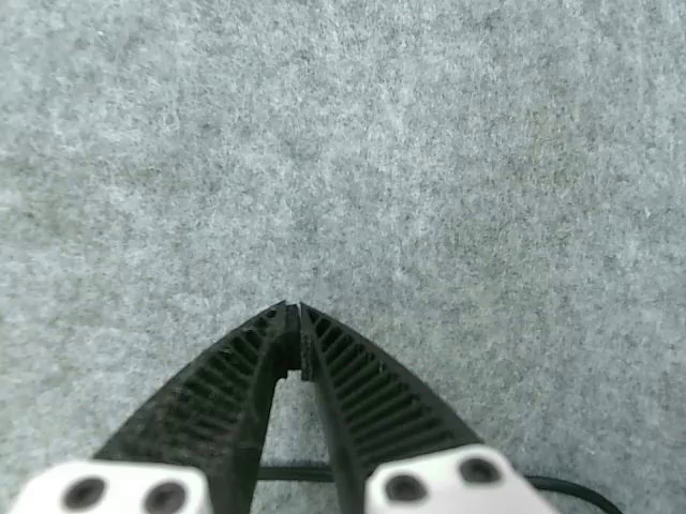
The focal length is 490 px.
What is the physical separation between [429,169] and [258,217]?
0.058m

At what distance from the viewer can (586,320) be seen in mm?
160

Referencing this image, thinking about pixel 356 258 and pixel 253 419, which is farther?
pixel 356 258

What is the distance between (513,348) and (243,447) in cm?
10.2

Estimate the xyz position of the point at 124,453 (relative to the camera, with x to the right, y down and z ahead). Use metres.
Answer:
(-0.036, 0.034, 0.082)

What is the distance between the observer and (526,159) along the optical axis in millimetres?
161

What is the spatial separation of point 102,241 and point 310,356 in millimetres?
82

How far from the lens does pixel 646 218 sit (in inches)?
6.40

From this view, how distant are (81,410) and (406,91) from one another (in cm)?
14.5

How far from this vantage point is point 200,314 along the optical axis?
0.154 meters

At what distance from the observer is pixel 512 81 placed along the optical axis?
0.533ft

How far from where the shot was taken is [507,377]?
15.7 centimetres

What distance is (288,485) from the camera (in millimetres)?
151

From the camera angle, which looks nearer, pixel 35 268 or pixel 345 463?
pixel 345 463

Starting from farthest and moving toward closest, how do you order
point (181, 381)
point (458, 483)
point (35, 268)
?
point (35, 268)
point (181, 381)
point (458, 483)

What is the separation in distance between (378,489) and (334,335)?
50 mm

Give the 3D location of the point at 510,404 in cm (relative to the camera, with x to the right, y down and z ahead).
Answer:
(5.6, 4.9, 15.7)

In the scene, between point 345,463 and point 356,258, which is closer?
point 345,463

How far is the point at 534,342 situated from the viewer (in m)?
0.159

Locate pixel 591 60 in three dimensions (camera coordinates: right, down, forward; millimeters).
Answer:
(86, -64, 164)

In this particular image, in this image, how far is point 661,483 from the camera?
157 millimetres

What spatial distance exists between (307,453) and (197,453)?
7.5 centimetres

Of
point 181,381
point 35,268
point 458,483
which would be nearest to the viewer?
point 458,483
